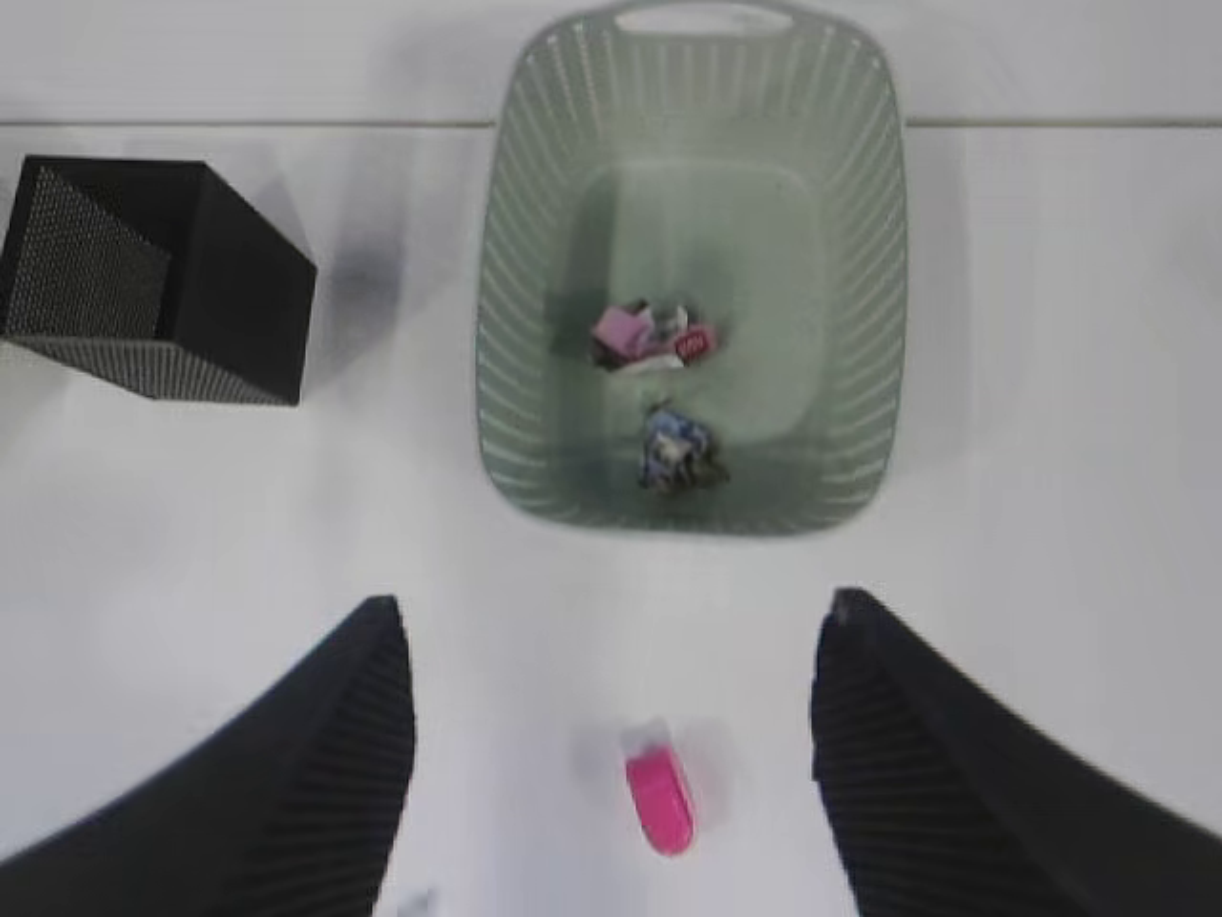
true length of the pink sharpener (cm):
4.1
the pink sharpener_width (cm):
2.0
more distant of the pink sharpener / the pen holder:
pen holder
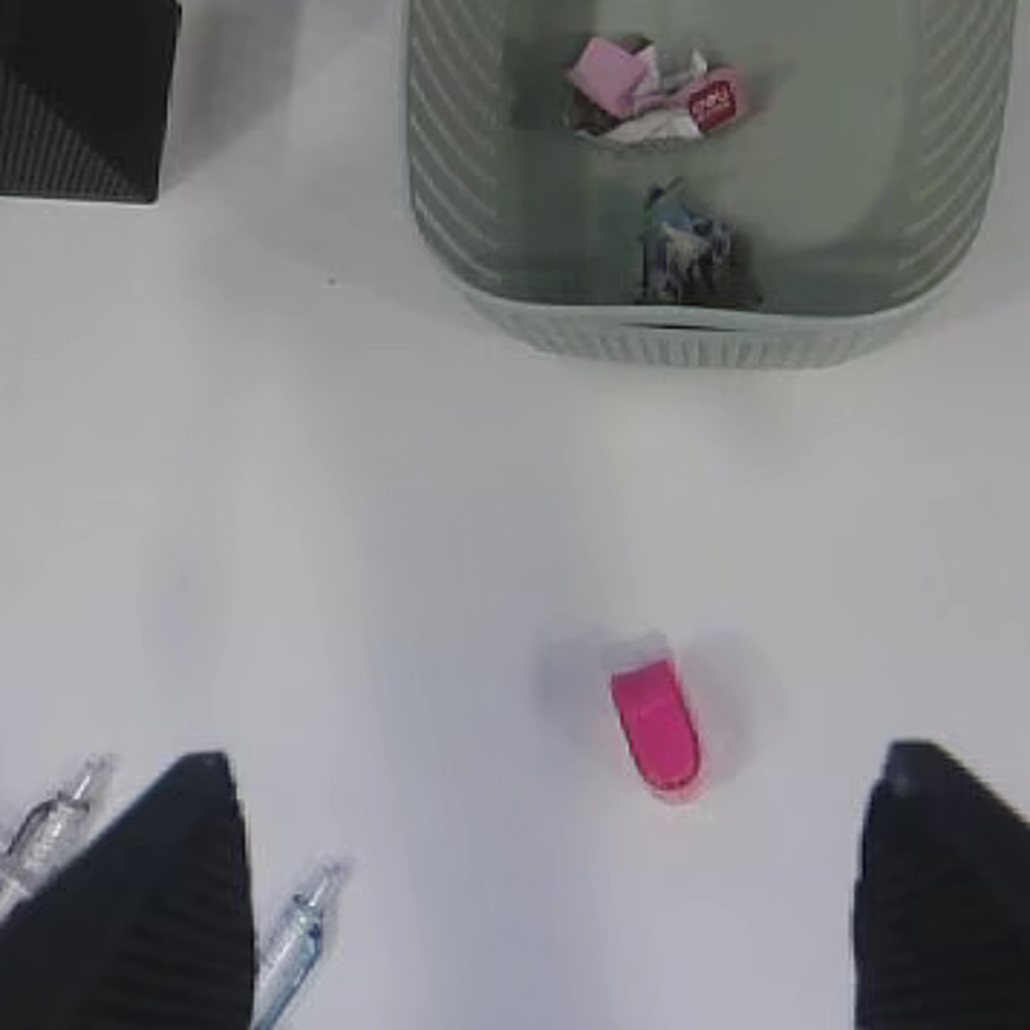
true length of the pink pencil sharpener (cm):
3.9
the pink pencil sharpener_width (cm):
1.9
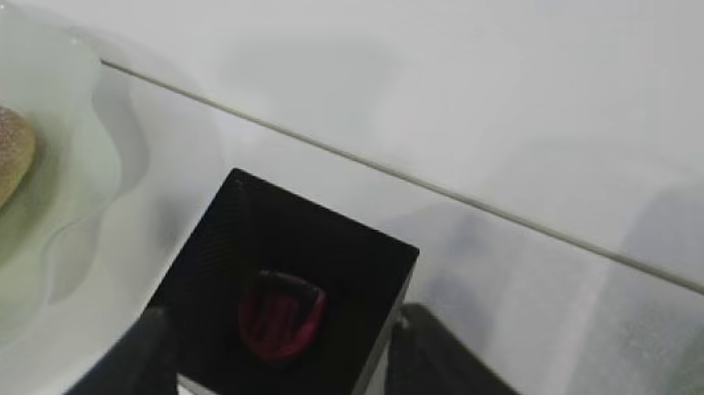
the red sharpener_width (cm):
3.8
